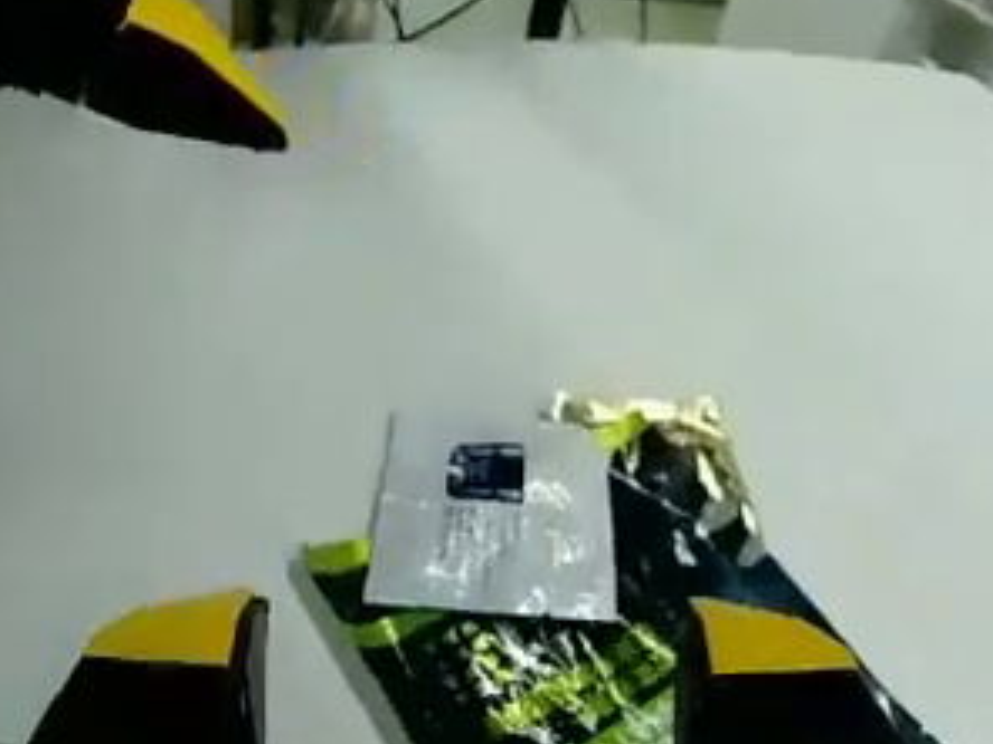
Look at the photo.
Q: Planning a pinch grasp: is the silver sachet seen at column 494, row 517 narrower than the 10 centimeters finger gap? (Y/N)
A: Y
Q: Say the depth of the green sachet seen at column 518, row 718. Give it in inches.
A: approx. 5.6 inches
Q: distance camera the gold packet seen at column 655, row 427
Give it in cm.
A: approx. 22.2 centimeters
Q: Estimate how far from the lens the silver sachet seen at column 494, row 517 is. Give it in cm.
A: approx. 18.5 centimeters
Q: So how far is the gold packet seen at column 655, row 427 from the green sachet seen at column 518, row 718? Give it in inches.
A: approx. 4.3 inches
